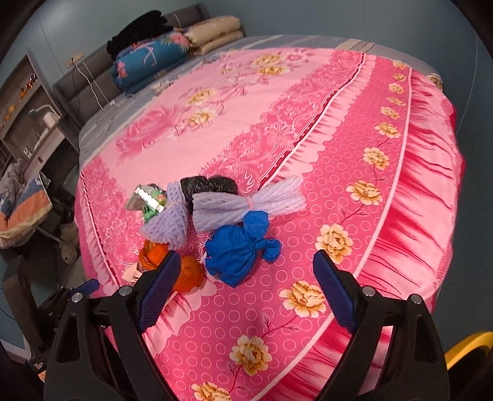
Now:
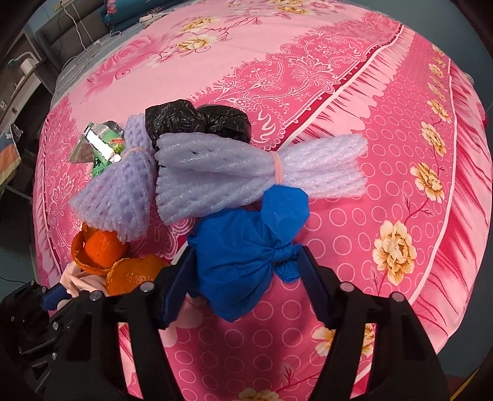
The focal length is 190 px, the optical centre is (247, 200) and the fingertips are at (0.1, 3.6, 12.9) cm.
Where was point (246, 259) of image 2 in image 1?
[239, 248]
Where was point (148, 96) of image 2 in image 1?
[174, 165]
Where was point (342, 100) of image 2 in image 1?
[298, 153]
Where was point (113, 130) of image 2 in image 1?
[156, 189]
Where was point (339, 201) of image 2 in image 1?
[291, 218]
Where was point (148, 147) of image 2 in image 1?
[183, 202]
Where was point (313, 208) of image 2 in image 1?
[275, 224]
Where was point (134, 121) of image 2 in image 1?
[172, 187]
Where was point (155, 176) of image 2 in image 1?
[188, 216]
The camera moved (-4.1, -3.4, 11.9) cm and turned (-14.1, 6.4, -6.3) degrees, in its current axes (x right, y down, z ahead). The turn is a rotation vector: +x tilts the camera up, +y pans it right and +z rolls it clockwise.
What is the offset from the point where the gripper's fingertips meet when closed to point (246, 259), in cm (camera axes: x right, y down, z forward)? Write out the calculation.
Same point in image 1: (239, 248)
Lens distortion: small
Without the rotation = (239, 248) rotated by (14.1, -6.4, 6.3) degrees = (215, 198)
Parallax in y = 198 - 259 = -61 px
Pixels from centre = 198 - 200 = -2 px
Depth = (focal length * move down - pixels from centre * move ahead) / parallax = (190 * (-3.4) - (-2) * 11.9) / (-61) = (-646 - (-23.8)) / (-61) = -622.2 / (-61) = 10.2 cm
Right of the camera = (x - centre x) * depth / focal length = (246 - 247) * 10.2 / 190 = -0.1 cm
Down from the camera = (y - centre y) * depth / focal length = (259 - 200) * 10.2 / 190 = 3.2 cm
From the fingertips = (right, down, depth) - fingertips = (-0.1, 3.2, 10.2) - (0.1, 3.6, 12.9) = (-0.2, -0.4, -2.7) cm
Between the fingers? maybe
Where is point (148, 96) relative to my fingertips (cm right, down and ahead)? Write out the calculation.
Same point in image 1: (174, 165)
Lens distortion: too large to triangulate
Depth by eye ≈ 22.2 cm
Right of the camera ≈ -14.7 cm
Down from the camera ≈ -15.4 cm
From the fingertips = (right, down, depth) - fingertips = (-14.7, -15.4, 22.2) - (0.1, 3.6, 12.9) = (-14.8, -19.0, 9.3) cm
Between the fingers? no
